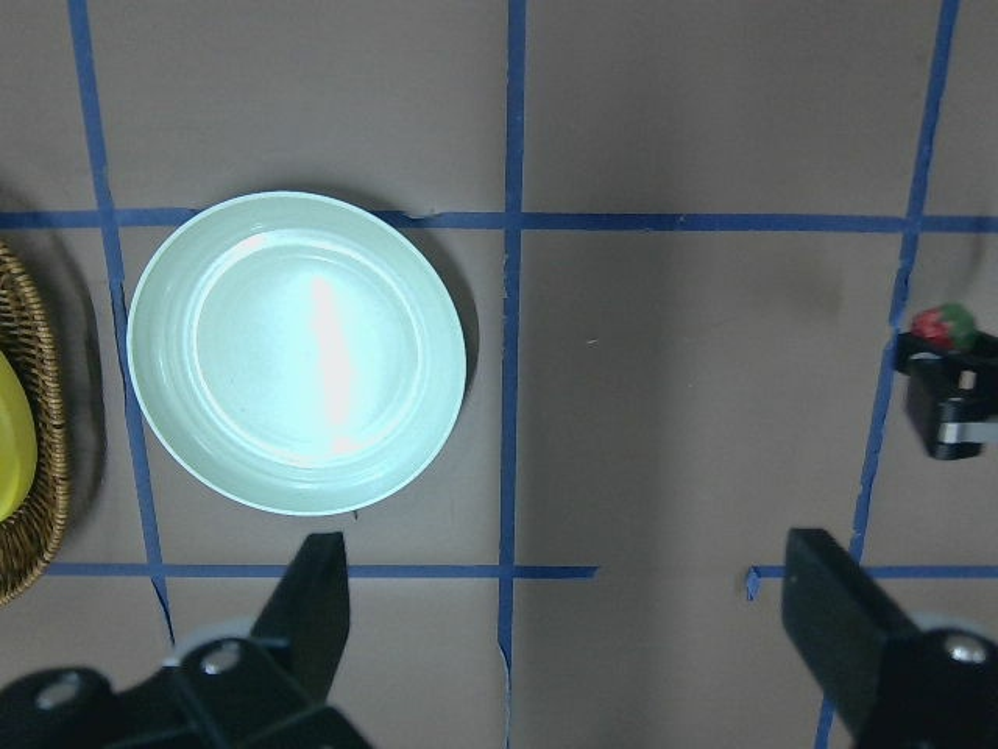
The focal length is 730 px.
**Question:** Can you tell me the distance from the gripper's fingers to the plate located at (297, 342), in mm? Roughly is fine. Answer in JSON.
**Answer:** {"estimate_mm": 326}

